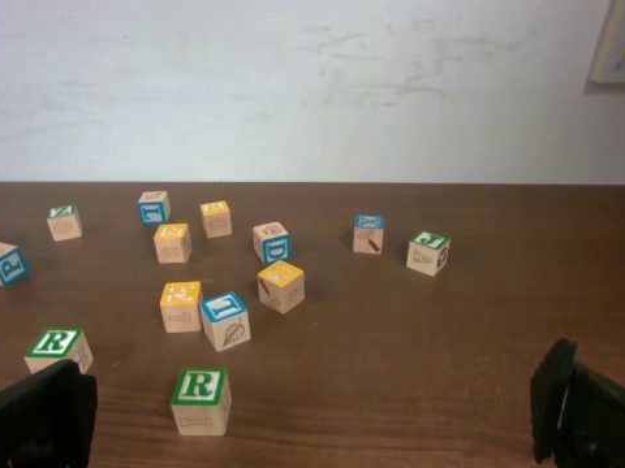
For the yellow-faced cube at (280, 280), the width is 1.6 in.
